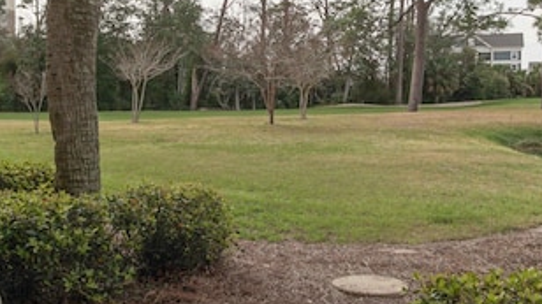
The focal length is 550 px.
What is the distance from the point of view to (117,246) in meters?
2.88

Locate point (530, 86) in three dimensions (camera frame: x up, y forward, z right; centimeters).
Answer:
(420, 3512, 1653)

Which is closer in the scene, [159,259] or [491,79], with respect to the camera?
[159,259]

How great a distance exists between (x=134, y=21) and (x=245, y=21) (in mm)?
6171

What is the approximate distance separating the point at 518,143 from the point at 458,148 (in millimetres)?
4193

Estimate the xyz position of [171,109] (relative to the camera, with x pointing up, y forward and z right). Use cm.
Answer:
(244, 3130, -567)

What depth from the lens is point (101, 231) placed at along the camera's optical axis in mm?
2763

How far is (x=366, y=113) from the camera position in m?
24.6

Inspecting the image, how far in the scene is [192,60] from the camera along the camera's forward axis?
31004 millimetres

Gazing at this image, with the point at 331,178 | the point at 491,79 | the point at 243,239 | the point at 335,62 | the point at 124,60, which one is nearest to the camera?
the point at 243,239

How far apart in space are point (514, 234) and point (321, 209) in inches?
76.7

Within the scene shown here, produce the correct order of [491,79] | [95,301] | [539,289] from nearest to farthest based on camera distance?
[539,289]
[95,301]
[491,79]

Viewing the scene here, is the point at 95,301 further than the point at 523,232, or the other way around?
the point at 523,232

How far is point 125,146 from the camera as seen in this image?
12.4 meters

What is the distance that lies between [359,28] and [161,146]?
20.0m

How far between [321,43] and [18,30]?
64.9ft

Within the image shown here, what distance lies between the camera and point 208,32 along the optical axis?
31166mm

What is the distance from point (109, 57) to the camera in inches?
1132

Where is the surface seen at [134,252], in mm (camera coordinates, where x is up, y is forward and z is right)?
(-533, 2991, -733)

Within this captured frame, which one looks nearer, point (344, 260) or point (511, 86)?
point (344, 260)

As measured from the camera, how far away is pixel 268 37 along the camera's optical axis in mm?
18000

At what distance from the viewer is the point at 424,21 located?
2455cm

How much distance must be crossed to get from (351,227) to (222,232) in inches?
80.4
